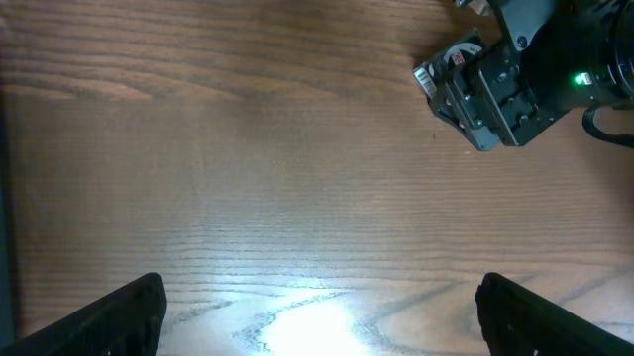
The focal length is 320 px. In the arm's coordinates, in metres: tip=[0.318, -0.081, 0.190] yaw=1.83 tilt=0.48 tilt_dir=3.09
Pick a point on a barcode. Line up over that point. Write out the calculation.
Barcode: at (421, 74)
Spot straight below the gripper: (284, 215)
Error right in the image ≈ 0.125 m
Error up in the image ≈ 0.132 m
Image right, in the arm's axes = (cos(yaw), sin(yaw)) = (cos(1.83), sin(1.83)) = (-0.256, 0.967)
Image up, in the arm's axes = (-sin(yaw), cos(yaw)) = (-0.967, -0.256)
Move = error right × image right + error up × image up = 0.125 × (-0.256, 0.967) + 0.132 × (-0.967, -0.256) = (-0.160, 0.087) m
Goal = tip + move = (0.318, -0.081) + (-0.160, 0.087) = (0.158, 0.006) m
Distance to move = √((-0.160)² + 0.087²) = 0.182 m
Lined up before the move (within 0.02 m)? 0.182 ≥ 0.02, so no
